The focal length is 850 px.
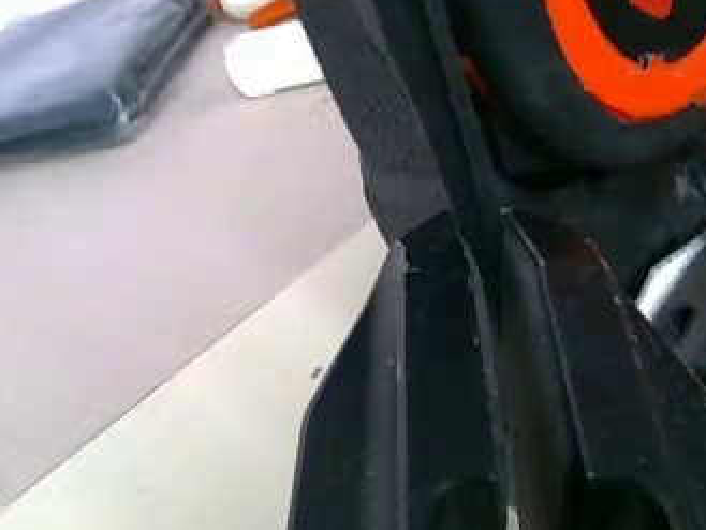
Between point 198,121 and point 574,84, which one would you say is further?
point 198,121

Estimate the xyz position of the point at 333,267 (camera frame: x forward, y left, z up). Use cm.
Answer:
(24.8, 0.5, 0.0)

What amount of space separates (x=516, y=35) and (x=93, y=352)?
0.20 m

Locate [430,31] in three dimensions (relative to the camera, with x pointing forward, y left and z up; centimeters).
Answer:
(8.0, -0.7, 2.3)

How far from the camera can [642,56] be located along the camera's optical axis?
0.10 metres

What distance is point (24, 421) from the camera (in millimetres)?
247

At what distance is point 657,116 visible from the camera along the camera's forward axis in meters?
0.10

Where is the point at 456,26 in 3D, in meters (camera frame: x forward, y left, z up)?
(0.087, -0.011, 0.025)

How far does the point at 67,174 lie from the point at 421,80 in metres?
0.30

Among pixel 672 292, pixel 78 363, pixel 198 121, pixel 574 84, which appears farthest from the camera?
pixel 198 121

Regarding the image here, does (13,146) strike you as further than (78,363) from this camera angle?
Yes

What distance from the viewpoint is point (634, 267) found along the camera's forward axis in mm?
113

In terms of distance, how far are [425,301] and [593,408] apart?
18 millimetres

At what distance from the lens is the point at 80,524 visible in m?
0.21

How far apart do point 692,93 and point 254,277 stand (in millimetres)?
171

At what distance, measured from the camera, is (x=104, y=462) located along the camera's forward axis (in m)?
0.22

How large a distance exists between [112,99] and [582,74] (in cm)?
31.7

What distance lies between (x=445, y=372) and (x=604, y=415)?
0.041 feet

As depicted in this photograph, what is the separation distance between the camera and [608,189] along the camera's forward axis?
0.11 m

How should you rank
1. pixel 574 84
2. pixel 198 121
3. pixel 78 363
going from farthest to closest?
pixel 198 121
pixel 78 363
pixel 574 84

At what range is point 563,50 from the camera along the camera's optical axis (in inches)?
3.59

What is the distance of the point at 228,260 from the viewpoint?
27.1cm
